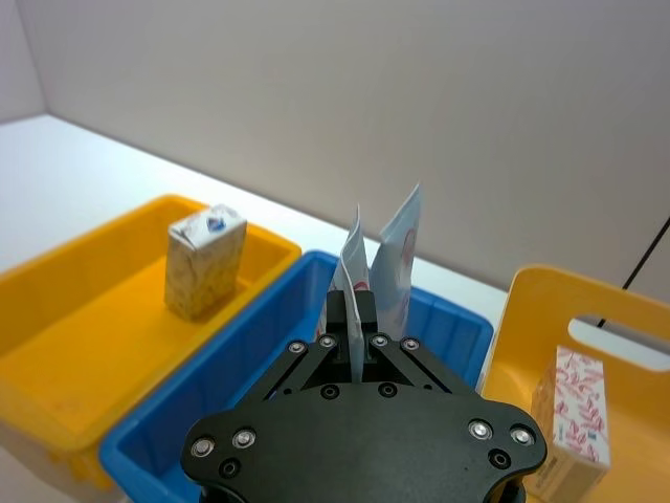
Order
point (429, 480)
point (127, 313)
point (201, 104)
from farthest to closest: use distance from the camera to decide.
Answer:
point (201, 104)
point (127, 313)
point (429, 480)

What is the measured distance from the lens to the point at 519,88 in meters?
0.387

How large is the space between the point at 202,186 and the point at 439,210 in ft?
1.126

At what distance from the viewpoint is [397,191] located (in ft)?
1.657

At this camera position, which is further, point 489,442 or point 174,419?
point 174,419

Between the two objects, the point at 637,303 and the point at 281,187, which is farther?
the point at 281,187

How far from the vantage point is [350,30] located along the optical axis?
429 millimetres

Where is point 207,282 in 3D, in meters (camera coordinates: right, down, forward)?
(-0.116, 0.030, 0.369)

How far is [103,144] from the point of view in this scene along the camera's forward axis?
63.2 centimetres

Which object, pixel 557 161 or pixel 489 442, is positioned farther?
pixel 557 161

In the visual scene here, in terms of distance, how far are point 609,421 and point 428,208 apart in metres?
0.273

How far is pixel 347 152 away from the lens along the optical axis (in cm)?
50.5

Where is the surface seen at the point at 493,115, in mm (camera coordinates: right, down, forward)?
(156, -133, 409)

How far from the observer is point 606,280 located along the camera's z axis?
435 millimetres

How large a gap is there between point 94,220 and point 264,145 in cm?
22.8

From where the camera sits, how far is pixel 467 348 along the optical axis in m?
0.346

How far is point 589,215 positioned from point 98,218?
547mm

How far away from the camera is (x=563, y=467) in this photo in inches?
10.52

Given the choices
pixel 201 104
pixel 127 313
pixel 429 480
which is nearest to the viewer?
pixel 429 480

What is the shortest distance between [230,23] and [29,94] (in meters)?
0.465

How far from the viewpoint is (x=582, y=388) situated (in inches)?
11.87

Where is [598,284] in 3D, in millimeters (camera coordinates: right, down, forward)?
(203, 27, 316)

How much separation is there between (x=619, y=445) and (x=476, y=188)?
0.267 metres
